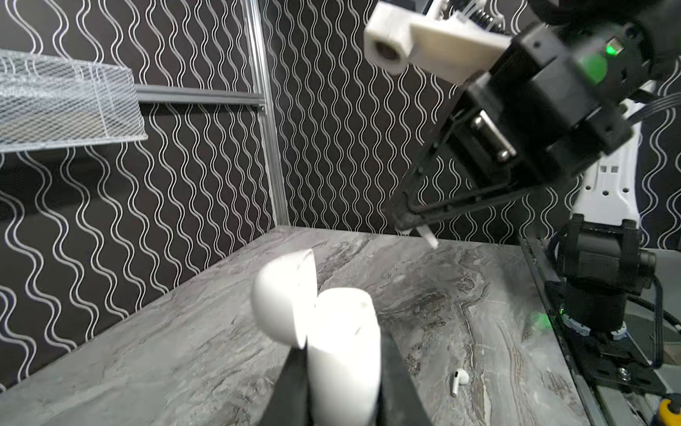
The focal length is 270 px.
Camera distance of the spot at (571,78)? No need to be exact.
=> about 4 in
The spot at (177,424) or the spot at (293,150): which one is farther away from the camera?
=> the spot at (293,150)
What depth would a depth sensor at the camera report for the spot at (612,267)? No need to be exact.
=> about 12 in
